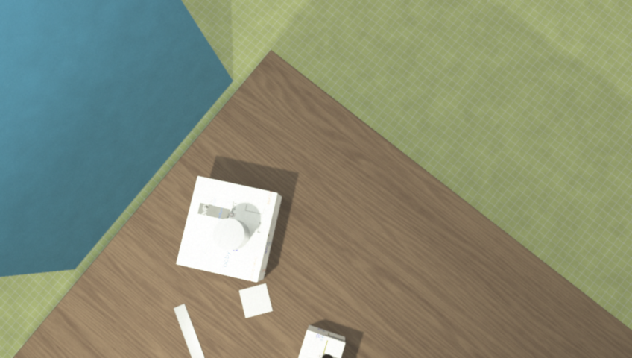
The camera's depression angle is 83°.
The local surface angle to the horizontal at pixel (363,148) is 0°.
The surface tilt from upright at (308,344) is 90°.
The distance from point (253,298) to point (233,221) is 19.1 cm.
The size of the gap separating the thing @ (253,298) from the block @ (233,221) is 0.9 cm.
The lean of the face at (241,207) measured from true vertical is 90°.
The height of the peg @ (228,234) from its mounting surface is 5.4 cm.
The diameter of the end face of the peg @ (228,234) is 5.2 cm.
